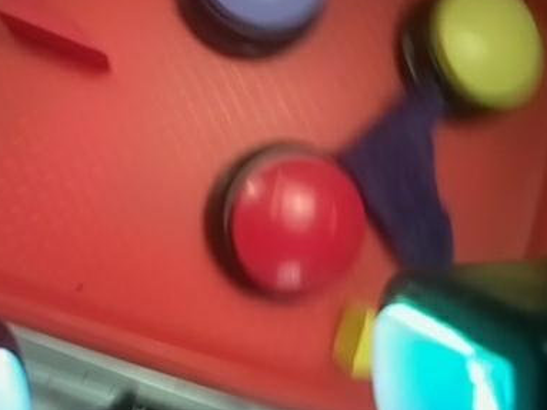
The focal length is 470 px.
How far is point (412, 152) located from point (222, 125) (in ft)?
0.372

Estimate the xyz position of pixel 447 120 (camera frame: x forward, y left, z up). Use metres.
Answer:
(0.304, -0.109, 0.052)

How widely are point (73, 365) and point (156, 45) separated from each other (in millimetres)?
177

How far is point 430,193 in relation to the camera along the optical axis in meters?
0.292

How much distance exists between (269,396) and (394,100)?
185 mm

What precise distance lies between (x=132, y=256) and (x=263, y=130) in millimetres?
101

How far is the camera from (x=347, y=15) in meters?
0.284

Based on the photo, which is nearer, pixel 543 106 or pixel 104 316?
pixel 104 316

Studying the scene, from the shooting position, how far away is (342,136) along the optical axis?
0.283 metres

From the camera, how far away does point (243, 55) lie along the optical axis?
26.4cm

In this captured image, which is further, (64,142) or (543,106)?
(543,106)

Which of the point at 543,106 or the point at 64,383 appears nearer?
the point at 64,383

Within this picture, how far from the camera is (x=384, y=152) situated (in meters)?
0.282

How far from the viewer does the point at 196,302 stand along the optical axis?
0.855 feet

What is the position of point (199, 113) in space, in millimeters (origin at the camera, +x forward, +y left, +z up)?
(258, 40, 51)

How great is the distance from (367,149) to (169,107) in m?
0.116

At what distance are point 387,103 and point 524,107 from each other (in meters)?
0.105

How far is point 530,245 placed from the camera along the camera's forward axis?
32.6 centimetres

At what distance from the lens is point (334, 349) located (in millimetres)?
283

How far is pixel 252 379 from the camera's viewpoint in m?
0.262

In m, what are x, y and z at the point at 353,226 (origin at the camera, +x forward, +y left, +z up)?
(0.263, -0.043, -0.012)
